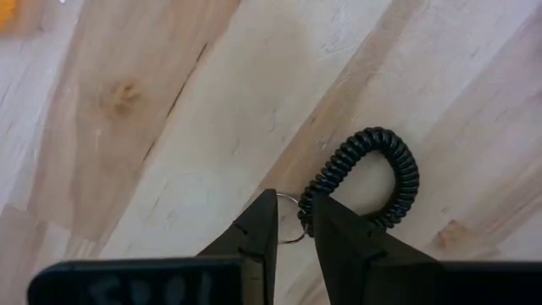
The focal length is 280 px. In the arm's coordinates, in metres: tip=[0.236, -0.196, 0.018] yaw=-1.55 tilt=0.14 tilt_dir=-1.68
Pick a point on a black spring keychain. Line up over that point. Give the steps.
Black spring keychain: at (398, 169)
Going straight down, the gripper lands at: (290, 184)
Error right in the picture: about 0.043 m
Error up in the picture: about 0.010 m
Picture right, in the arm's axes = (cos(yaw), sin(yaw)) = (cos(-1.55), sin(-1.55)) = (0.021, -1.000)
Picture up, in the arm's axes = (-sin(yaw), cos(yaw)) = (1.000, 0.021)
Move = error right * picture right + error up * picture up = 0.043 * (0.021, -1.000) + 0.010 * (1.000, 0.021) = (0.011, -0.043) m
New position = tip + move = (0.236, -0.196) + (0.011, -0.043) = (0.247, -0.239) m
Distance to move = sqrt(0.011^2 + (-0.043)^2) = 0.044 m
Lined up already (within 0.02 m)? 0.044 >= 0.02, so no
